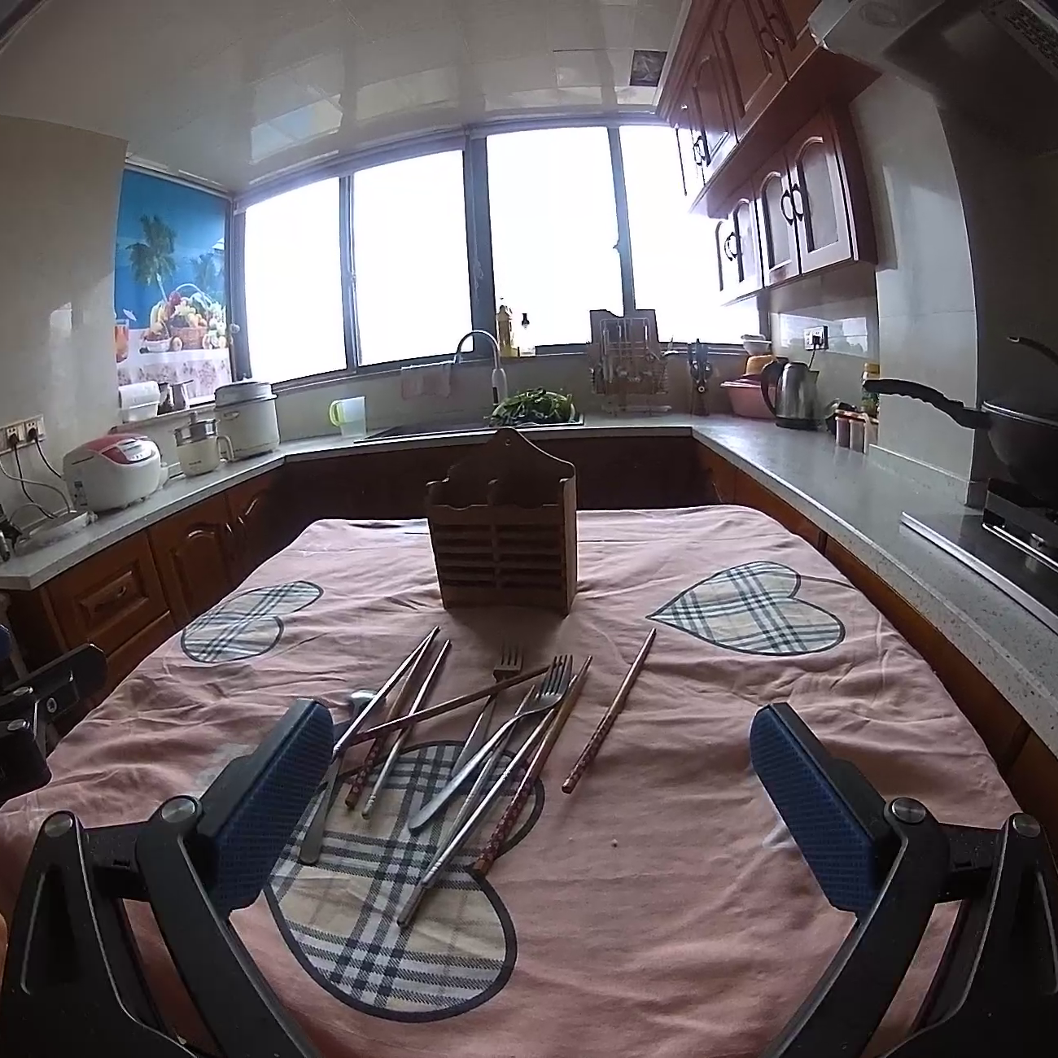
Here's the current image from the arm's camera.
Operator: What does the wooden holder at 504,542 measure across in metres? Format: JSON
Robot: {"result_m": 0.157}
